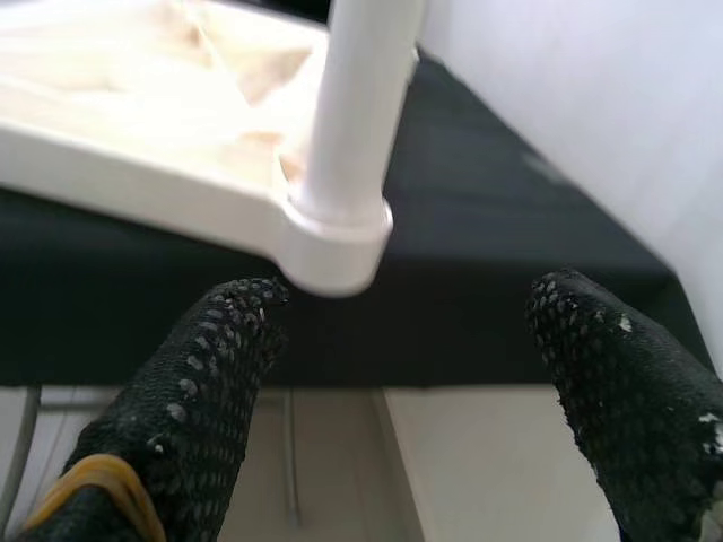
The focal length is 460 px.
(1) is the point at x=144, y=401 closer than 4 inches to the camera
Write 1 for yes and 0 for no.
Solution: 1
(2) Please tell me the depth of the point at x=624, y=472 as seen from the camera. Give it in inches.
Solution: ~3 inches
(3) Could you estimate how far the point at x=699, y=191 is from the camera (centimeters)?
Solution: ~41 centimeters
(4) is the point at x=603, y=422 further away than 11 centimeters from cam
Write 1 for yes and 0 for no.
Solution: 0
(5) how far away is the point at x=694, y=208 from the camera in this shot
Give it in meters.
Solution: ~0.41 meters
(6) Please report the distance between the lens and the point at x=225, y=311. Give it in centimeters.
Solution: ~8 centimeters
